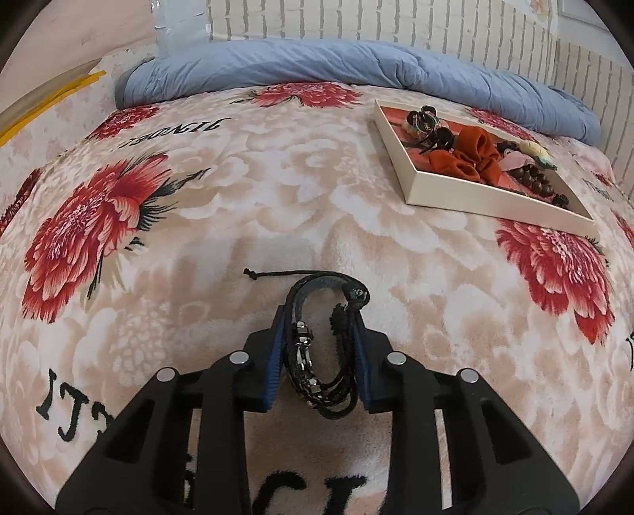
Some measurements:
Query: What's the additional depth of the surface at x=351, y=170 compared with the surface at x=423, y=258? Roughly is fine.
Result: 6 cm.
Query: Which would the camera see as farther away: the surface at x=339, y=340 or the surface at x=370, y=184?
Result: The surface at x=370, y=184.
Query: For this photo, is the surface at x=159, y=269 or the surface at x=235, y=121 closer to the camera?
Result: The surface at x=159, y=269.
